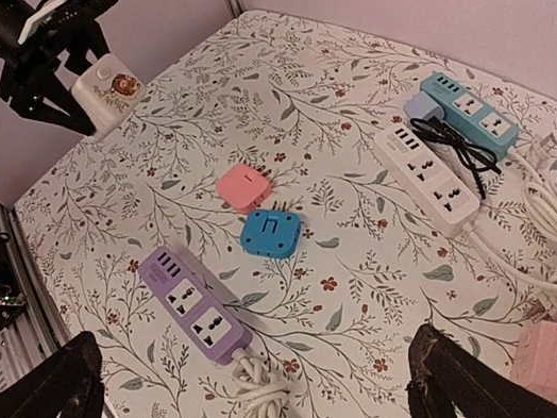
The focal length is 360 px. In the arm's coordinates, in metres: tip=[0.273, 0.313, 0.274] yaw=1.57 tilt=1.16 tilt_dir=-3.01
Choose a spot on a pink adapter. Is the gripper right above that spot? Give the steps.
Pink adapter: at (242, 187)
Going straight down, the gripper lands at: (337, 400)
Error right in the image ≈ -0.088 m
Error up in the image ≈ 0.265 m
Image right, in the arm's axes = (cos(yaw), sin(yaw)) = (cos(1.57), sin(1.57)) = (0.001, 1.000)
Image up, in the arm's axes = (-sin(yaw), cos(yaw)) = (-1.000, 0.001)
Move = error right * image right + error up * image up = -0.088 * (0.001, 1.000) + 0.265 * (-1.000, 0.001) = (-0.265, -0.088) m
Target = tip + move = (0.273, 0.313) + (-0.265, -0.088) = (0.008, 0.225) m
Distance to move = sqrt((-0.265)^2 + (-0.088)^2) = 0.279 m
Lined up (within 0.02 m)? 0.279 >= 0.02, so no
